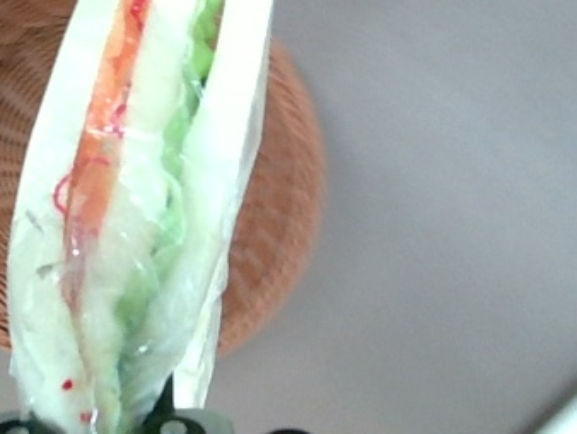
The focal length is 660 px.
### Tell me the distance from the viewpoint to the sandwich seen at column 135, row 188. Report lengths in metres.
0.140 m

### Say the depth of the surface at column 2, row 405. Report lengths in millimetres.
543 mm

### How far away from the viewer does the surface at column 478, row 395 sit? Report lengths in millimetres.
552 mm

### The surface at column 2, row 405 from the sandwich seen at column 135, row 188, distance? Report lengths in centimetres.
48.2 cm

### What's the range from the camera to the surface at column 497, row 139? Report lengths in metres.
0.489 m

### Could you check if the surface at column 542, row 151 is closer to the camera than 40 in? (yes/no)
yes

